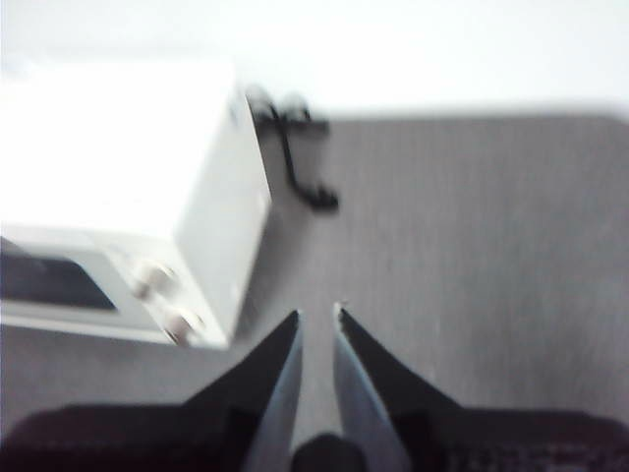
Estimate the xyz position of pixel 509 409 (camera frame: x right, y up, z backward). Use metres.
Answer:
(0.176, -0.165, -0.419)

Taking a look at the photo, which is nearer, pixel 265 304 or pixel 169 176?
pixel 169 176

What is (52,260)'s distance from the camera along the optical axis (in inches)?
14.59

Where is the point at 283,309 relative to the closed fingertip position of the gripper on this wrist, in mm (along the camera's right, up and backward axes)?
(-44, -59, -371)

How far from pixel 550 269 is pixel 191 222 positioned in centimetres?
40.9

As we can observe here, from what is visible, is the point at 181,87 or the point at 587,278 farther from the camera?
the point at 587,278

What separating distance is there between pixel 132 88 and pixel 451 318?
0.41m

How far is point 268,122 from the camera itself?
69.9cm

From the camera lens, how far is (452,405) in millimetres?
82

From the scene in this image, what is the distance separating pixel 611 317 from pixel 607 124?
0.34 metres

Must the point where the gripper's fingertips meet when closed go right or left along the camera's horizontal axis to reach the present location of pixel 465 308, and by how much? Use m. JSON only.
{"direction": "right", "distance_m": 0.158}

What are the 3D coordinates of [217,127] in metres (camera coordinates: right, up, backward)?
(-0.092, 0.095, -0.392)

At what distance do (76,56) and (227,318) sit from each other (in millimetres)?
513

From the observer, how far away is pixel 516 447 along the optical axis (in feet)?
0.17

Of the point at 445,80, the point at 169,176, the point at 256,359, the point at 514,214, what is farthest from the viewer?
the point at 445,80

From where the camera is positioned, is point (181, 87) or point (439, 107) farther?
point (439, 107)

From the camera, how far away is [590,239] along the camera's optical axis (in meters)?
0.54

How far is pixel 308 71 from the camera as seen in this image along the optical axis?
657 millimetres

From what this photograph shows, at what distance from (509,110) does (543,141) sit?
0.07 m

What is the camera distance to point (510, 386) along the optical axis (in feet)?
1.42

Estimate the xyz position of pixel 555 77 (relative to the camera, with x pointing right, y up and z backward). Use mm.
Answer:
(330, 223, -630)

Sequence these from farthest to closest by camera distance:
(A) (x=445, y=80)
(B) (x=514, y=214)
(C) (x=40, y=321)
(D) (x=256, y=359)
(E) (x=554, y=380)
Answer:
(A) (x=445, y=80) > (B) (x=514, y=214) > (C) (x=40, y=321) > (E) (x=554, y=380) > (D) (x=256, y=359)

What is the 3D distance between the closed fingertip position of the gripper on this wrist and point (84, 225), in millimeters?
259

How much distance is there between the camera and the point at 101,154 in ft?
1.24

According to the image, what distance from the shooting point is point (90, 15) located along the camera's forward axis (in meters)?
0.62

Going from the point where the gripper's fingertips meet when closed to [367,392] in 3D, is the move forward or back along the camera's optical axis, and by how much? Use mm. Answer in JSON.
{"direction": "back", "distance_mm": 46}

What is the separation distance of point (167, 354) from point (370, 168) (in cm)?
36.6
